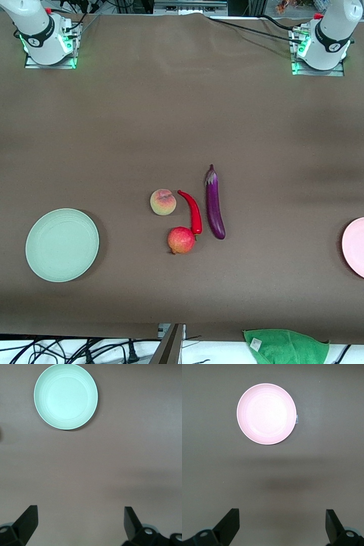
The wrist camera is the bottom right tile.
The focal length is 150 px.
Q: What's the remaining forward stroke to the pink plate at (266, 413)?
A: Around 35.7 cm
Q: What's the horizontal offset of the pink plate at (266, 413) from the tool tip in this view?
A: 7.8 cm to the left
